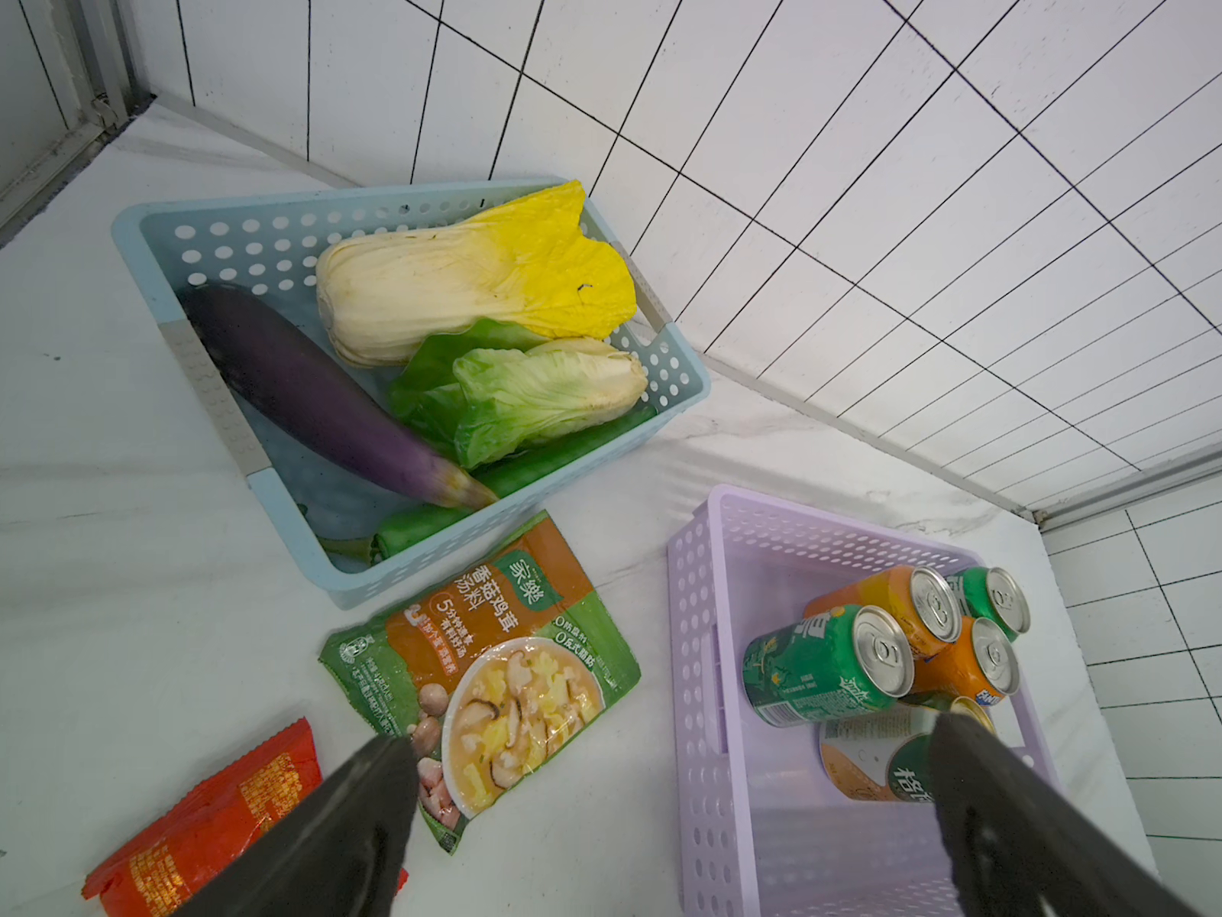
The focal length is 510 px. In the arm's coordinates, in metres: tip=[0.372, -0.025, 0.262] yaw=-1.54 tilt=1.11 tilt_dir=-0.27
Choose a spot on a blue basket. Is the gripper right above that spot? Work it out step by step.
Blue basket: at (243, 240)
Where the gripper would land: (406, 786)
Gap right in the image ≈ -0.153 m
Gap up in the image ≈ 0.244 m
Image right, in the arm's axes = (cos(yaw), sin(yaw)) = (cos(-1.54), sin(-1.54)) = (0.031, -1.000)
Image up, in the arm's axes = (-sin(yaw), cos(yaw)) = (1.000, 0.031)
Move = gap right · image right + gap up · image up = -0.153 · (0.031, -1.000) + 0.244 · (1.000, 0.031) = (0.239, 0.161) m
Target = tip + move = (0.372, -0.025) + (0.239, 0.161) = (0.611, 0.136) m
Length of the move = √(0.239² + 0.161²) = 0.288 m
Lined up (within 0.02 m)? 0.288 ≥ 0.02, so no
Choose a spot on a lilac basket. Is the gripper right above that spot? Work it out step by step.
Lilac basket: at (782, 848)
Where the gripper would land: (406, 786)
Gap right in the image ≈ 0.263 m
Gap up in the image ≈ -0.032 m
Image right, in the arm's axes = (cos(yaw), sin(yaw)) = (cos(-1.54), sin(-1.54)) = (0.031, -1.000)
Image up, in the arm's axes = (-sin(yaw), cos(yaw)) = (1.000, 0.031)
Move = gap right · image right + gap up · image up = 0.263 · (0.031, -1.000) + (-0.032) · (1.000, 0.031) = (-0.024, -0.264) m
Target = tip + move = (0.372, -0.025) + (-0.024, -0.264) = (0.348, -0.289) m
Length of the move = √((-0.024)² + (-0.264)²) = 0.265 m
Lined up (within 0.02 m)? 0.265 ≥ 0.02, so no
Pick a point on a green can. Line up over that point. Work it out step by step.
Green can: at (823, 670)
Where the gripper would land: (406, 786)
Gap right in the image ≈ 0.226 m
Gap up in the image ≈ 0.062 m
Image right, in the arm's axes = (cos(yaw), sin(yaw)) = (cos(-1.54), sin(-1.54)) = (0.031, -1.000)
Image up, in the arm's axes = (-sin(yaw), cos(yaw)) = (1.000, 0.031)
Move = gap right · image right + gap up · image up = 0.226 · (0.031, -1.000) + 0.062 · (1.000, 0.031) = (0.069, -0.224) m
Target = tip + move = (0.372, -0.025) + (0.069, -0.224) = (0.441, -0.249) m
Length of the move = √(0.069² + (-0.224)²) = 0.234 m
Lined up before moving (within 0.02 m)? 0.234 ≥ 0.02, so no
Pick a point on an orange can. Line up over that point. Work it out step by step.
Orange can: at (910, 594)
Where the gripper would land: (406, 786)
Gap right in the image ≈ 0.305 m
Gap up in the image ≈ 0.116 m
Image right, in the arm's axes = (cos(yaw), sin(yaw)) = (cos(-1.54), sin(-1.54)) = (0.031, -1.000)
Image up, in the arm's axes = (-sin(yaw), cos(yaw)) = (1.000, 0.031)
Move = gap right · image right + gap up · image up = 0.305 · (0.031, -1.000) + 0.116 · (1.000, 0.031) = (0.125, -0.301) m
Target = tip + move = (0.372, -0.025) + (0.125, -0.301) = (0.497, -0.326) m
Length of the move = √(0.125² + (-0.301)²) = 0.326 m
Lined up before moving (within 0.02 m)? 0.326 ≥ 0.02, so no
